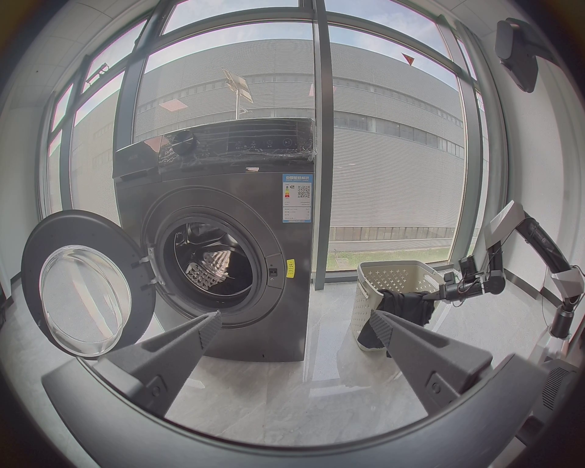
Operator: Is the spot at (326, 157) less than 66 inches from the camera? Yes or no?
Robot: Yes.
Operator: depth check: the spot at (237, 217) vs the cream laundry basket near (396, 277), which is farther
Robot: The cream laundry basket near (396, 277).
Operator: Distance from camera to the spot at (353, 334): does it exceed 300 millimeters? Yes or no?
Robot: Yes.
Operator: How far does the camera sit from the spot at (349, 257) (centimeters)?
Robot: 114.8 centimeters.
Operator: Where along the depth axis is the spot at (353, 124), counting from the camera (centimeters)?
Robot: 82.3 centimeters.
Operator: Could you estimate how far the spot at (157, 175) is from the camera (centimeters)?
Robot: 31.1 centimeters.
